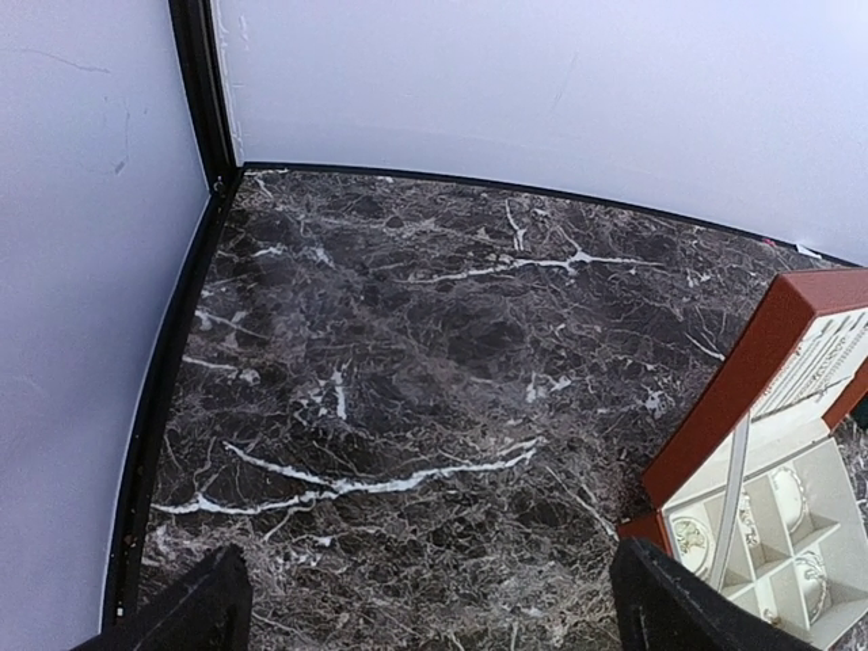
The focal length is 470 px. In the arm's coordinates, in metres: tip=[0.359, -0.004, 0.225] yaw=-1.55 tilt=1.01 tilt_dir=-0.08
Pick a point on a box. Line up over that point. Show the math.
Box: pixel (794, 568)
Spot straight below the gripper: (381, 591)
Error right in the picture ~ 0.329 m
Error up in the picture ~ -0.030 m (measured in the arm's xy plane; from this camera angle, the point appears above the landing spot)
Picture right, in the arm's axes = (cos(yaw), sin(yaw)) = (cos(-1.55), sin(-1.55)) = (0.021, -1.000)
Picture up, in the arm's axes = (-sin(yaw), cos(yaw)) = (1.000, 0.021)
Move = error right * picture right + error up * picture up = 0.329 * (0.021, -1.000) + (-0.030) * (1.000, 0.021) = (-0.023, -0.330) m
New position = tip + move = (0.359, -0.004) + (-0.023, -0.330) = (0.336, -0.334) m
Distance to move = sqrt((-0.023)**2 + (-0.330)**2) = 0.331 m
Lined up before moving (within 0.02 m)? 0.331 >= 0.02, so no
